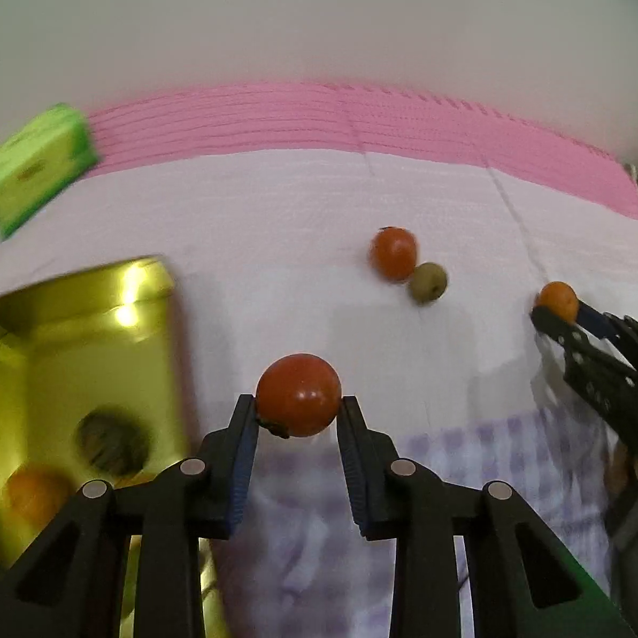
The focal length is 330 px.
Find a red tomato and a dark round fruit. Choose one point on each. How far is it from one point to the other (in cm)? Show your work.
Red tomato: at (298, 403), depth ≈ 11.1 cm
Dark round fruit: at (110, 438), depth ≈ 13.9 cm
Gap in the image plane ≈ 10.0 cm
Depth gap = 13.9 - 11.1 = 2.8 cm
Straight-line distance = √(gap in the image plane² + depth gap²) = √(10.0² + 2.8²) = 10.4 cm
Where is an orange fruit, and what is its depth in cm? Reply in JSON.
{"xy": [38, 494], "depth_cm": 11.9}
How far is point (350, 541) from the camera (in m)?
0.145
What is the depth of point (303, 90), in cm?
32.4
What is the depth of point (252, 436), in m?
0.104
